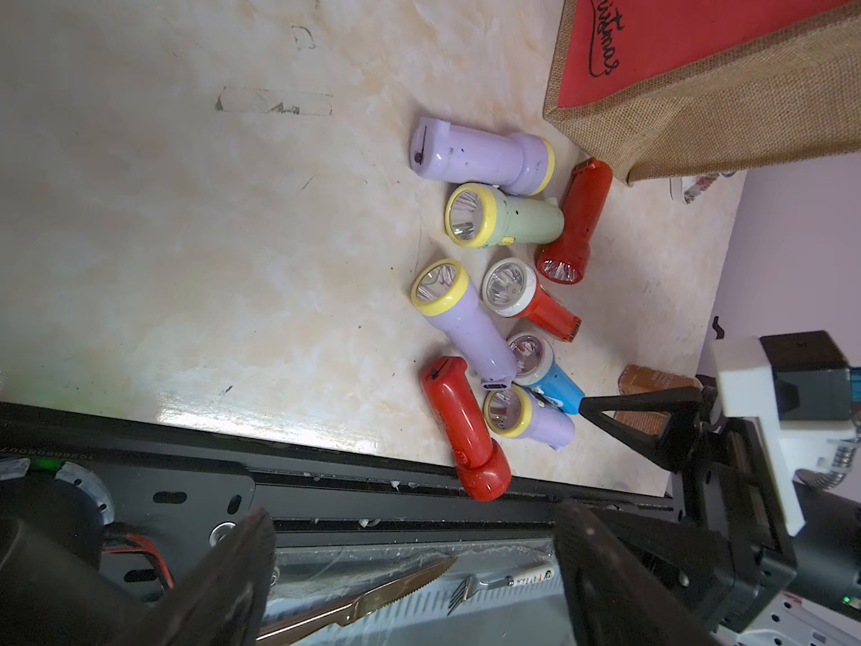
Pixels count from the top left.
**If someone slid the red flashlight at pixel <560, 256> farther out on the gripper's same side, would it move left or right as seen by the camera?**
right

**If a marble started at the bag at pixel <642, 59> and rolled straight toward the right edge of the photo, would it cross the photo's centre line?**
no

